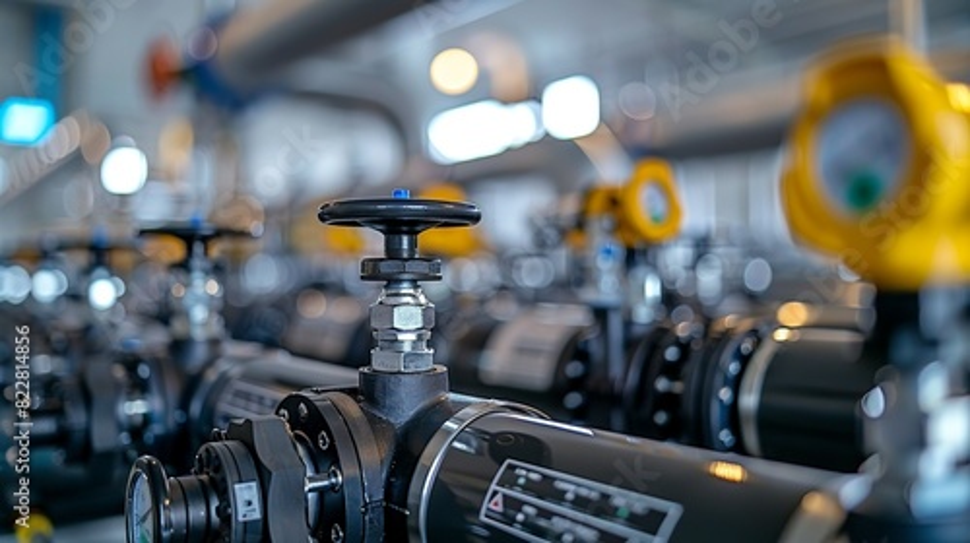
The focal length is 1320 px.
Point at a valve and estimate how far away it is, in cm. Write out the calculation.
Pixel: (400, 272)
Edges: (398, 191), (404, 371)
Size in pixels = √((404 − 398)² + (371 − 191)²) = 180 px
True size ≈ 13.6 cm
Depth = focal length × true size / size in pixels = 1320 × 13.6 / 180 = 99.7 cm
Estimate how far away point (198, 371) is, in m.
1.379
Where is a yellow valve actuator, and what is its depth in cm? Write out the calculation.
Pixel: (641, 204)
Edges: (582, 214), (679, 200)
Size in pixels = √((679 − 582)² + (214 − 200)²) = 98 px
True size ≈ 14.0 cm
Depth = focal length × true size / size in pixels = 1320 × 14.0 / 98 = 188.6 cm
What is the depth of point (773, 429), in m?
1.340
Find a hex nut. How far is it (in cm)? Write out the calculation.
Pixel: (402, 317)
Edges: (371, 317), (433, 317)
Size in pixels = 433 − 371 = 62 px
True size ≈ 4.7 cm
Depth = focal length × true size / size in pixels = 1320 × 4.7 / 62 = 100.1 cm
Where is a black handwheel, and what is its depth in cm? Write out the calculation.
Pixel: (398, 218)
Edges: (319, 218), (480, 220)
Size in pixels = √((480 − 319)² + (220 − 218)²) = 161 px
True size ≈ 11.8 cm
Depth = focal length × true size / size in pixels = 1320 × 11.8 / 161 = 96.7 cm
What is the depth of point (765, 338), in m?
1.418
